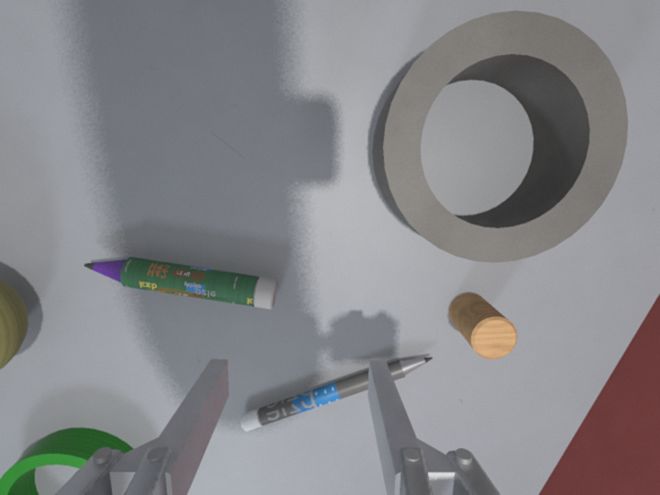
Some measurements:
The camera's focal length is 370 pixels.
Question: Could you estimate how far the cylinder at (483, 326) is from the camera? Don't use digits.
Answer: Eight inches.

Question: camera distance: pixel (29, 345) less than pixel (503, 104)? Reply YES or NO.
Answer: NO.

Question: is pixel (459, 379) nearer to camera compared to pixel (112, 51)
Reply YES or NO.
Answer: NO.

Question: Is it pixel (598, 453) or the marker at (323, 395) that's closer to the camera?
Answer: The marker at (323, 395).

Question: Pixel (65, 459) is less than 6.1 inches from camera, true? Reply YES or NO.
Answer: NO.

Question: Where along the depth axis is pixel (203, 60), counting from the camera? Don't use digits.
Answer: Eight inches.

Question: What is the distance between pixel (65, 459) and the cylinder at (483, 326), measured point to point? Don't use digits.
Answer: Ten inches.

